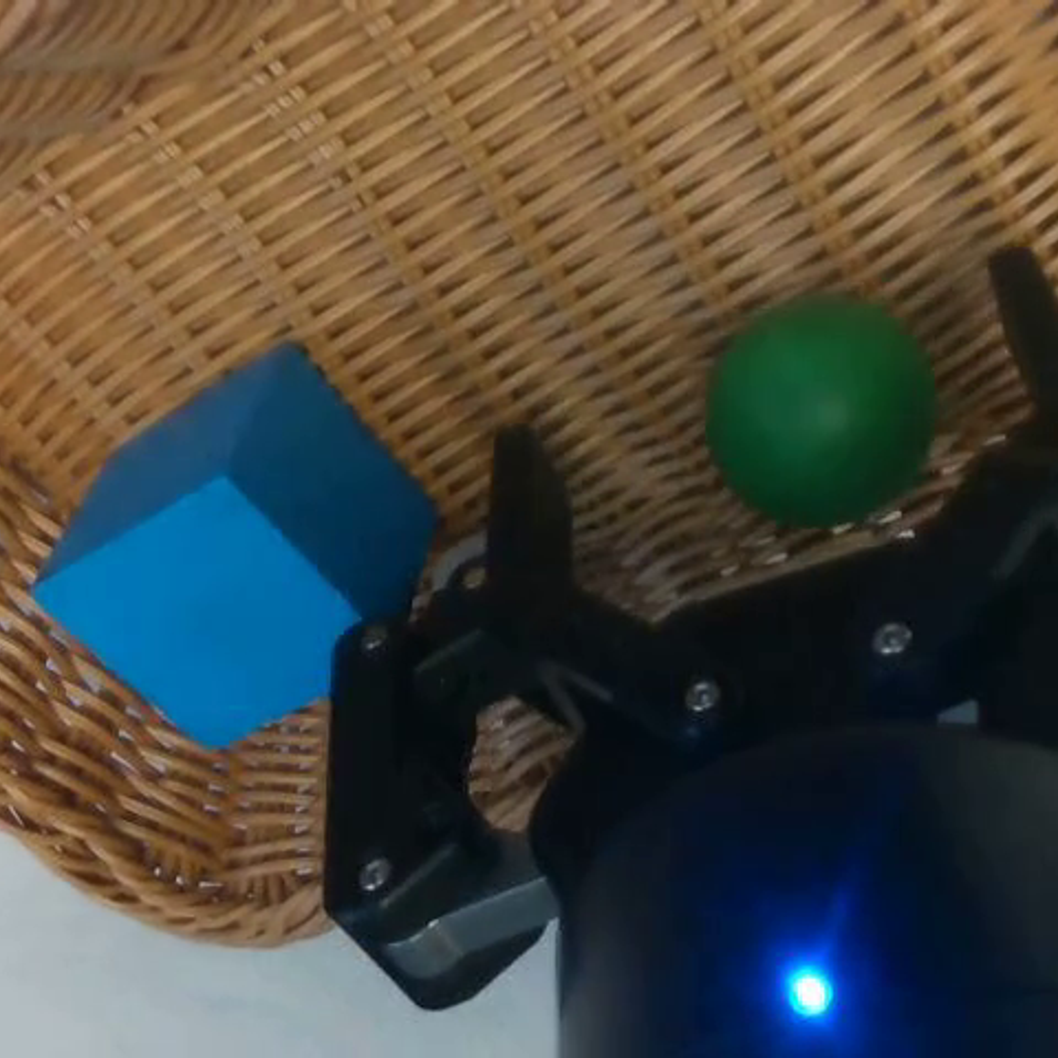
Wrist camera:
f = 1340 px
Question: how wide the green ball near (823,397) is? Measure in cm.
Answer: 4.3 cm

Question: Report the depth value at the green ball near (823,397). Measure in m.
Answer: 0.247 m

